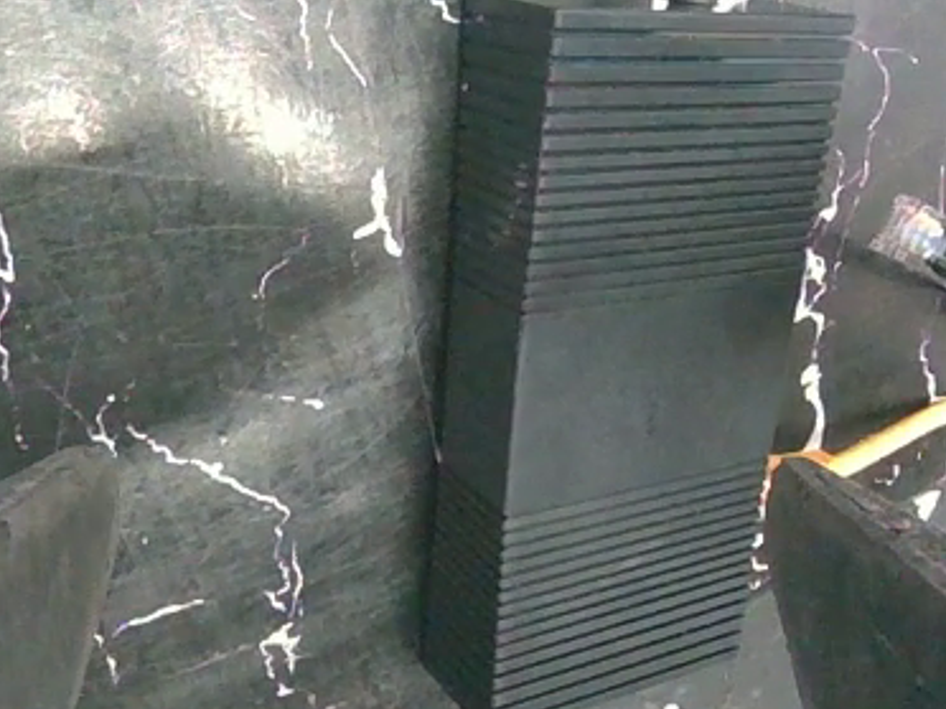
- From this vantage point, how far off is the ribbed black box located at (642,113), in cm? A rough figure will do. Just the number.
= 18
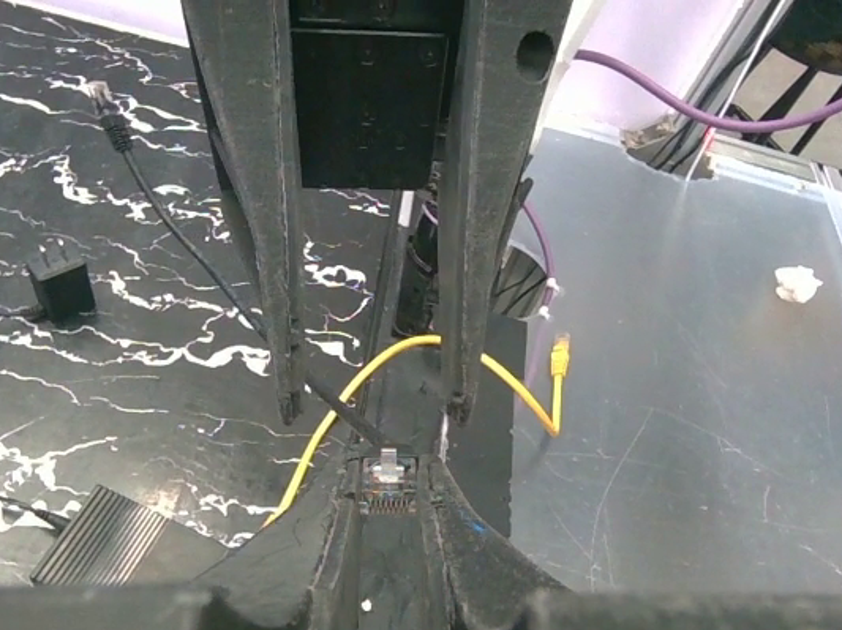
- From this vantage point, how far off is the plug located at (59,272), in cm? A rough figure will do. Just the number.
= 47
